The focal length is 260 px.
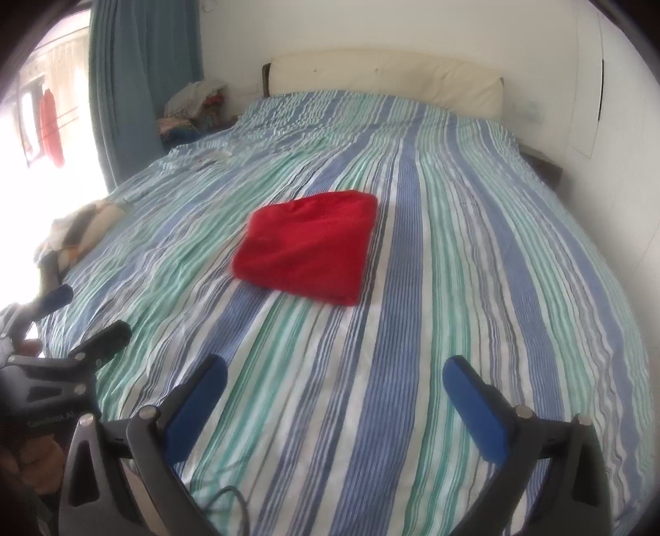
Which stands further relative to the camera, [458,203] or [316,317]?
[458,203]

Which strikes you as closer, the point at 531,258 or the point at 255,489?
the point at 255,489

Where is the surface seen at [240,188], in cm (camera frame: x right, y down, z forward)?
(-22.2, -20.1, 58.4)

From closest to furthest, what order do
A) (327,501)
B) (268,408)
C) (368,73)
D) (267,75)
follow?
(327,501) < (268,408) < (368,73) < (267,75)

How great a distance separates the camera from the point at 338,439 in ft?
0.619

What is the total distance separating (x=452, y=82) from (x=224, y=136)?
1367mm

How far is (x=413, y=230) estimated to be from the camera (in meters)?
0.416

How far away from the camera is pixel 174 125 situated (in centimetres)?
147.8

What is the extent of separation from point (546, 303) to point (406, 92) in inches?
57.98

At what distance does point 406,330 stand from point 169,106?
2.260 metres

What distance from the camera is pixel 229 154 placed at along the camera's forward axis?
0.889 m

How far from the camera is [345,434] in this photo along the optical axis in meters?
0.192

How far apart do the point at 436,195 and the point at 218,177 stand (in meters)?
0.598

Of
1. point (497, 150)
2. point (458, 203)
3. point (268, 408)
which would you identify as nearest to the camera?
point (268, 408)

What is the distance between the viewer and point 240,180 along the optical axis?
0.628 metres

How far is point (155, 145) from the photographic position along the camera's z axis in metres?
1.409

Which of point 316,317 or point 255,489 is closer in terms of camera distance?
point 255,489

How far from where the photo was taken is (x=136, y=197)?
66.7 centimetres

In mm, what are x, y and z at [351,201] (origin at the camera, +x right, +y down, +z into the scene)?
(39, -121, 447)

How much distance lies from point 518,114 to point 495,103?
11.55 inches

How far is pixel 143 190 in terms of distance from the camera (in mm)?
708

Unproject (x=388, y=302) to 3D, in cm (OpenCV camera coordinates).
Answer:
(7.3, 4.2, 30.7)

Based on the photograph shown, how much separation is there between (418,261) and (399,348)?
0.488 feet
